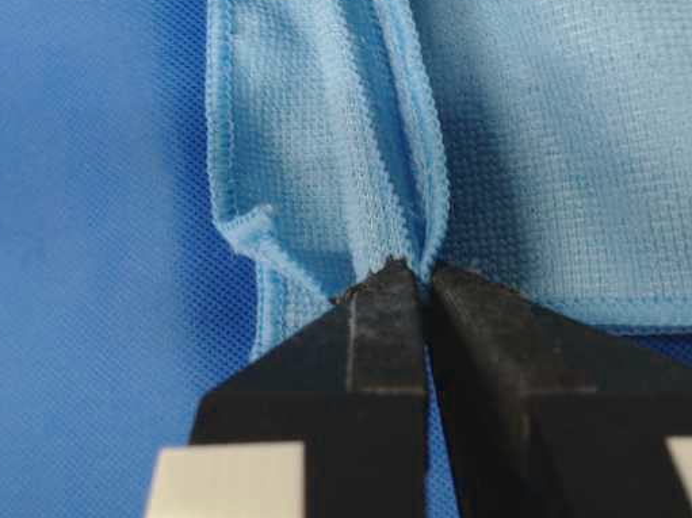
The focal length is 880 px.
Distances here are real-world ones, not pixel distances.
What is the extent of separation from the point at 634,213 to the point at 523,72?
0.04 meters

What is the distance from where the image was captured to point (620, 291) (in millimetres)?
171

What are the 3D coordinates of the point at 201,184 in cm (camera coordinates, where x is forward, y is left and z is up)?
(19.0, 3.1, 1.6)

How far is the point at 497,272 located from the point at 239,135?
0.06 metres

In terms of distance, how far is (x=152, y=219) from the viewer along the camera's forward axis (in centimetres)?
19.3

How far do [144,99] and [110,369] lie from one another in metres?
0.06

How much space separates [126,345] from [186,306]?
16 mm

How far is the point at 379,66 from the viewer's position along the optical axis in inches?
6.83

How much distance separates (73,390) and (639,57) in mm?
139

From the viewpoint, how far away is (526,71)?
0.18 meters

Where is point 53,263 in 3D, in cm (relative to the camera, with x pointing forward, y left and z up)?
(19.8, 6.6, -0.1)

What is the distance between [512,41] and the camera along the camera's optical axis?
7.05 inches

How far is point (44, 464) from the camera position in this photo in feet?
0.64

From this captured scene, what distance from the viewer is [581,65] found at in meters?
0.18

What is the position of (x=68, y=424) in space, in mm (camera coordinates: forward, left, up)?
(194, 61, -36)

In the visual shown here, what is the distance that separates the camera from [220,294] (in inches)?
7.39

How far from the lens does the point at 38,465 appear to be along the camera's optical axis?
0.20 meters

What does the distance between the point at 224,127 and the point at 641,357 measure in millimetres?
107
